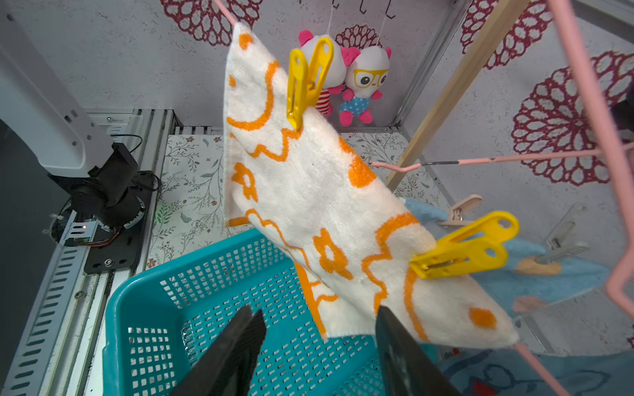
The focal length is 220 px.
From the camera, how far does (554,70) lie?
16.69 inches

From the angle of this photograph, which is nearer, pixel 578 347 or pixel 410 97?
pixel 578 347

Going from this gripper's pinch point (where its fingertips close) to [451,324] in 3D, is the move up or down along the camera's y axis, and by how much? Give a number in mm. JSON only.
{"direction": "down", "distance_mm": 29}

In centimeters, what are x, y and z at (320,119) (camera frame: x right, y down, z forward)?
(0.4, -5.2, 16.7)

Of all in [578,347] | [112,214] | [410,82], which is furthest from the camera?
[410,82]

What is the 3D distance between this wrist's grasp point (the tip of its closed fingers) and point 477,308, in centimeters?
10.8

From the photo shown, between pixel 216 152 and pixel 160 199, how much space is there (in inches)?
6.43

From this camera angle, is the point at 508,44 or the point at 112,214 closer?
the point at 112,214

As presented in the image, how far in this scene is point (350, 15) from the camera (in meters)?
0.54

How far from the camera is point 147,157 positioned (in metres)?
0.51

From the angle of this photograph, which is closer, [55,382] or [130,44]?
[55,382]

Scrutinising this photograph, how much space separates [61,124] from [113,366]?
0.24 metres

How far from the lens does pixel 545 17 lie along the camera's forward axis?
428mm

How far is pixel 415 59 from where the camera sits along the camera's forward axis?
26.20 inches

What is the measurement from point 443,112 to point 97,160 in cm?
47.2

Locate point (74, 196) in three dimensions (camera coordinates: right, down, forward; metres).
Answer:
(-0.340, 0.004, 0.312)

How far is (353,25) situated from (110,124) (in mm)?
644

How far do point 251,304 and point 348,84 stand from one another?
1.760ft

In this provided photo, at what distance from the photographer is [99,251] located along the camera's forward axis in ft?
1.22

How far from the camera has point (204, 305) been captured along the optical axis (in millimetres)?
361

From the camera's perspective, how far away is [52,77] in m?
0.22

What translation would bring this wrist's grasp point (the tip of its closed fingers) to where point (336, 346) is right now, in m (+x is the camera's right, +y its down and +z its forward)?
(0.035, 0.183, 0.270)

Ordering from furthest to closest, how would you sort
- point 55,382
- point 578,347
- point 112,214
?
point 578,347 > point 112,214 > point 55,382

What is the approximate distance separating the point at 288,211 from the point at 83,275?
0.39 meters

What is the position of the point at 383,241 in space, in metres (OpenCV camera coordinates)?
(0.048, 0.031, 0.155)

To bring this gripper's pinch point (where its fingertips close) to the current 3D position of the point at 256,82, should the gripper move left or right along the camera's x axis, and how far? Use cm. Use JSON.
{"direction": "left", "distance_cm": 4.9}

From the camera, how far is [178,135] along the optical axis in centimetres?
56.4
